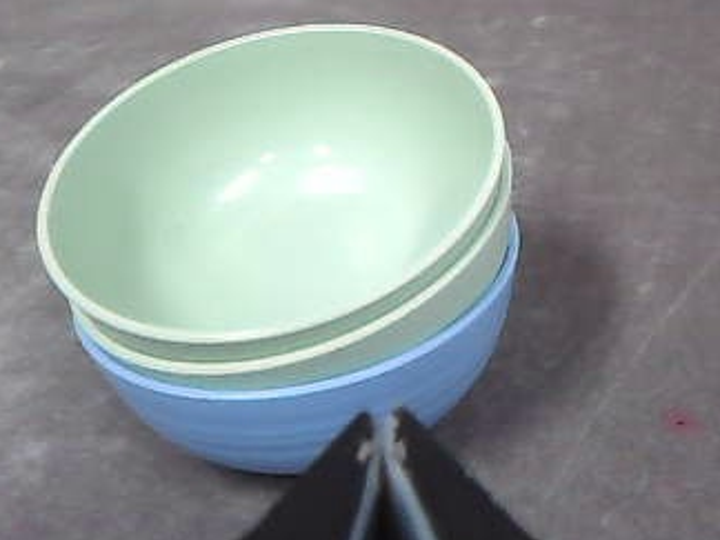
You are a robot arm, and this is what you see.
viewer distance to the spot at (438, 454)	11.6 centimeters
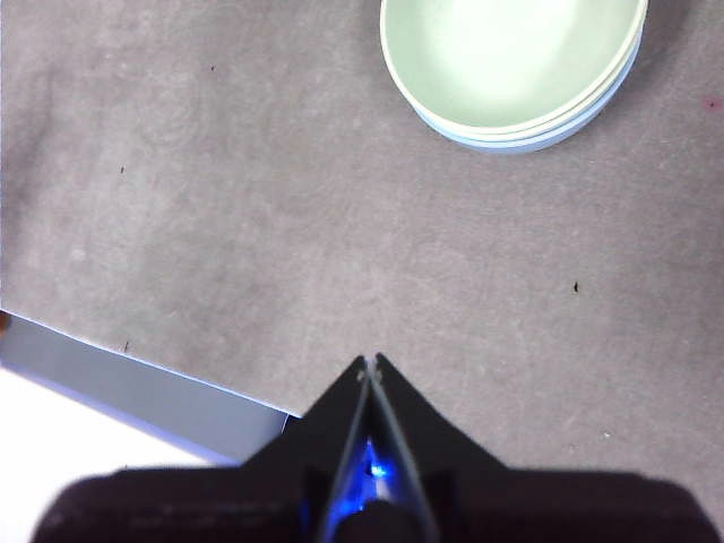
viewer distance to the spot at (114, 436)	42.0 centimeters
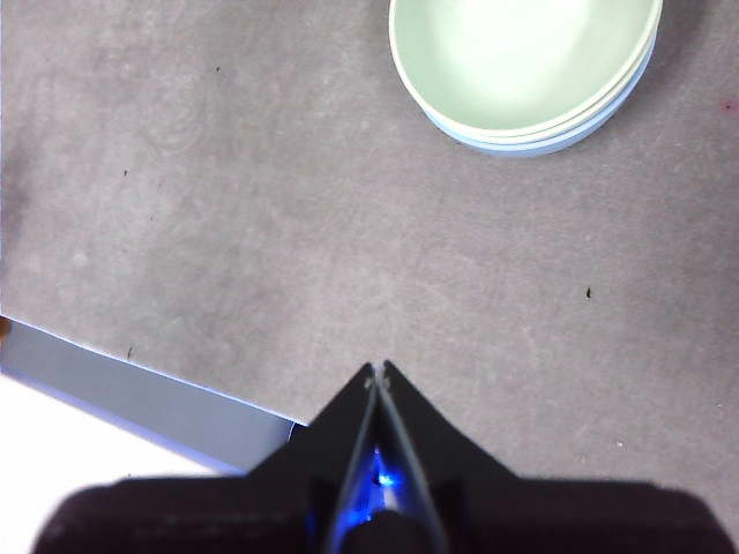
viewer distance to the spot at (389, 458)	10.7 centimeters
